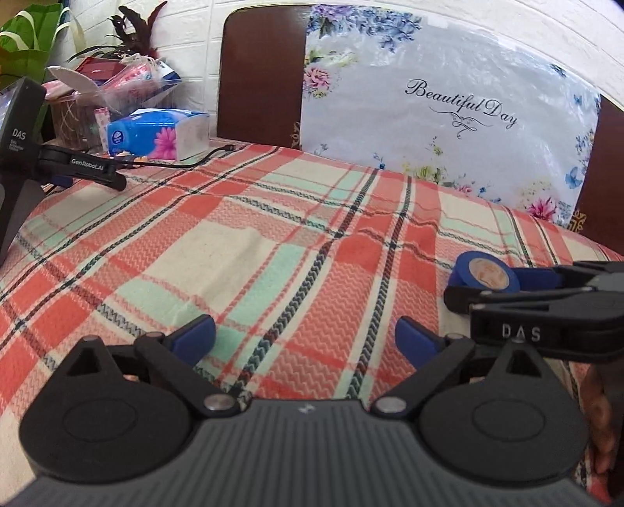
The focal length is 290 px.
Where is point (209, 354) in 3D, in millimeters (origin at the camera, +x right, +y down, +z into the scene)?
(-46, 50, 130)

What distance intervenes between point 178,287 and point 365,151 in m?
0.337

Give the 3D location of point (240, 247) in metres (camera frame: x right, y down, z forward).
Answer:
(-0.044, -0.002, 0.201)

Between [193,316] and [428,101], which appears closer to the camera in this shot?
[193,316]

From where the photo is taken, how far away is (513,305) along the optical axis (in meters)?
0.109

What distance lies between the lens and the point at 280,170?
1.100ft

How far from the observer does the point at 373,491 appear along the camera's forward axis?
3.5cm

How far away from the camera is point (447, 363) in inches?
2.89

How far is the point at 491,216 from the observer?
28.8 centimetres

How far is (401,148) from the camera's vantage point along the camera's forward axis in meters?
0.381

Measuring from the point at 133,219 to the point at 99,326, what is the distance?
0.394 feet

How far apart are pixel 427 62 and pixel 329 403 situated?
1.341 ft

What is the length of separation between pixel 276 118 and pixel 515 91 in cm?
36.5

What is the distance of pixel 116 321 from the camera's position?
13.5 centimetres

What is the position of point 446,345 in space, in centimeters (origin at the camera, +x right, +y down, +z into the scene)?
(5.2, 3.5, 9.4)

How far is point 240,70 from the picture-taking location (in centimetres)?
40.6

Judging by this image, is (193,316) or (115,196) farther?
(115,196)

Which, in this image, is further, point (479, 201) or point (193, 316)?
point (479, 201)

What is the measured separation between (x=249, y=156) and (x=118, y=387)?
0.352m

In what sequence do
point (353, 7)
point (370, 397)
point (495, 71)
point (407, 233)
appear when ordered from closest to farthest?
1. point (370, 397)
2. point (407, 233)
3. point (495, 71)
4. point (353, 7)

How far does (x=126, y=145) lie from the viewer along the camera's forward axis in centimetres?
32.5

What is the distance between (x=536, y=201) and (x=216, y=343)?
0.454m

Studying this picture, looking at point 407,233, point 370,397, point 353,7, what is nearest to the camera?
point 370,397
